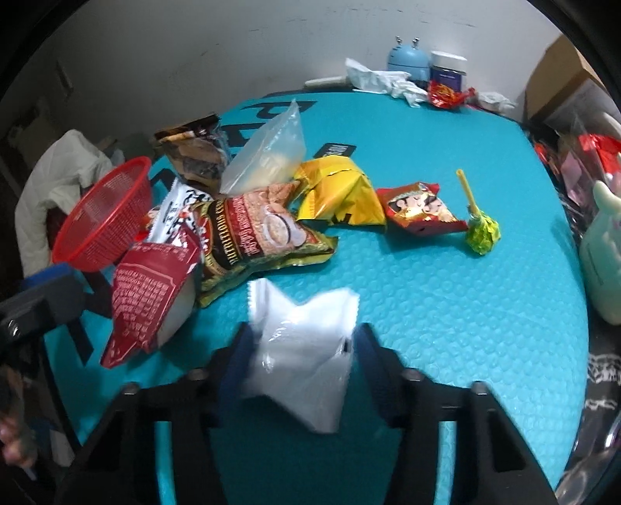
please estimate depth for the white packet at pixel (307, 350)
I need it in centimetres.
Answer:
11.7 centimeters
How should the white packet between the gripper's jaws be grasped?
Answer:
Gently, by its sides, without crushing it.
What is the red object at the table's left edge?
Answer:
Basket
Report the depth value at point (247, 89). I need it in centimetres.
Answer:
53.3 centimeters
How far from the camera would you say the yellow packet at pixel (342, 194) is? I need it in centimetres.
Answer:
14.6 centimeters
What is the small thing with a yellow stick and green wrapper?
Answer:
It looks like a wrapped lollipop.
